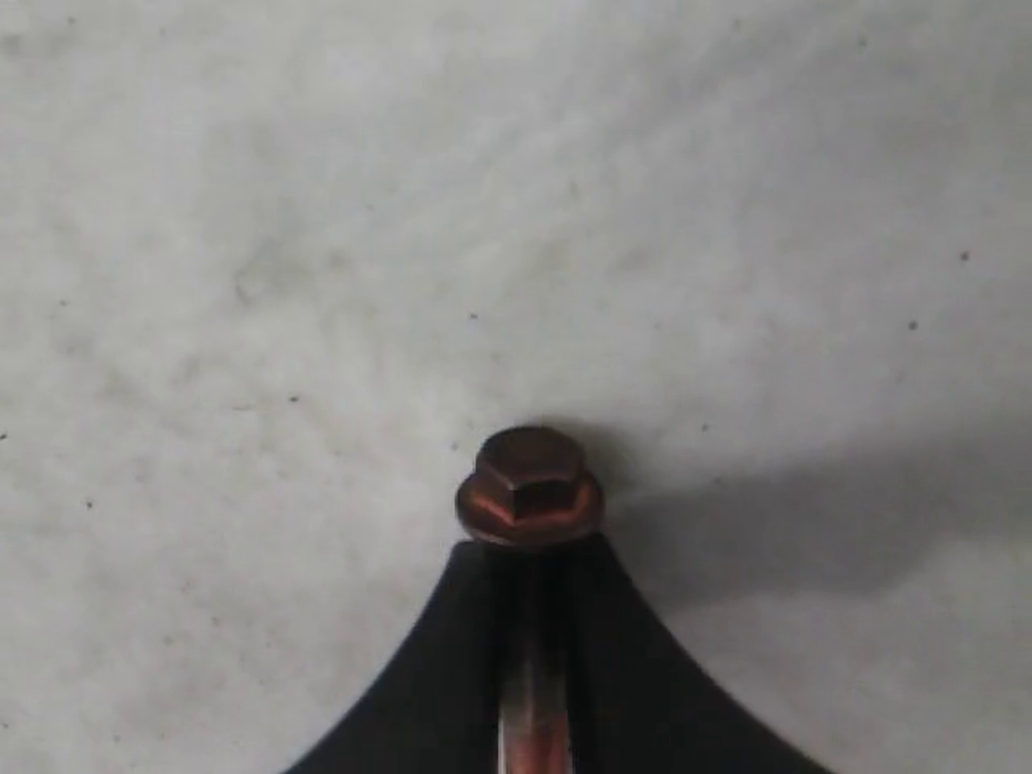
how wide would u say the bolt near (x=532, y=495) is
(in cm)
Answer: 1.9 cm
